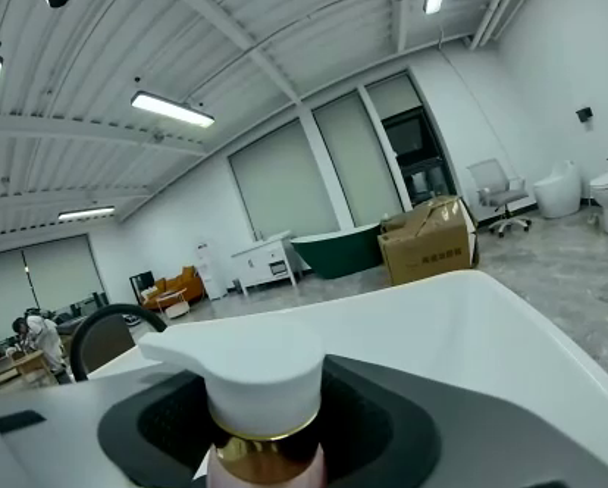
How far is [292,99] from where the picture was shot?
3.09 m

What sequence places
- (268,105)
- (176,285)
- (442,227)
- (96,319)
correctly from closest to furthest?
(96,319), (442,227), (268,105), (176,285)

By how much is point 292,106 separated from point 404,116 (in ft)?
5.87

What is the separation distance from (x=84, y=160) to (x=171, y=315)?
2998mm

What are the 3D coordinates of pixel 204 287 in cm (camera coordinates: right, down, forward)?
(-216.8, 95.8, 449.1)

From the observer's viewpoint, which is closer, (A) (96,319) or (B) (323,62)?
(A) (96,319)

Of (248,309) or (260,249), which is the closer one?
(248,309)

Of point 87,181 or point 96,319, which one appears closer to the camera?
point 96,319

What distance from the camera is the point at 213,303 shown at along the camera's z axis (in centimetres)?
377.3

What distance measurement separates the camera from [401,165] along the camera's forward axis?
3275mm

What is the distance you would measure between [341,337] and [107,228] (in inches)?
280.82

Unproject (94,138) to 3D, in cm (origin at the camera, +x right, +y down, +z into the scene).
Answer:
(-242.0, -130.2, 179.5)

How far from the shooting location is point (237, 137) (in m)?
3.80

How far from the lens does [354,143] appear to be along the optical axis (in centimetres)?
336.4

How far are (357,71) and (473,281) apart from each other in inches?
137.07

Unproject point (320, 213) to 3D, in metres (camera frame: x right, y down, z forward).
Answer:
(0.284, -0.501, 3.688)

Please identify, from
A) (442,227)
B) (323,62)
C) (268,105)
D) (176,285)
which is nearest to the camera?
(442,227)

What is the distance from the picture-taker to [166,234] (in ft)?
15.35

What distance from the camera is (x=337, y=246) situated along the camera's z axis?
2.93 meters

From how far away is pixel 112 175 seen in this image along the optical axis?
3064mm

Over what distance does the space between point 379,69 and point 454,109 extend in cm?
126.7

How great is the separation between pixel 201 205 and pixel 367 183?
10.543ft

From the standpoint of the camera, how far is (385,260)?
2023 mm
